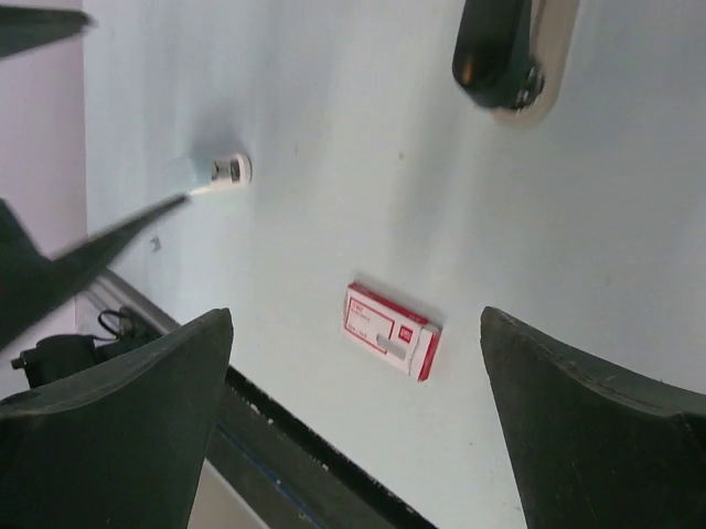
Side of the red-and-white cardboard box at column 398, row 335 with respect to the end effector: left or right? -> Right.
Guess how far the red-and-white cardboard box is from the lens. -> 29.2 centimetres.
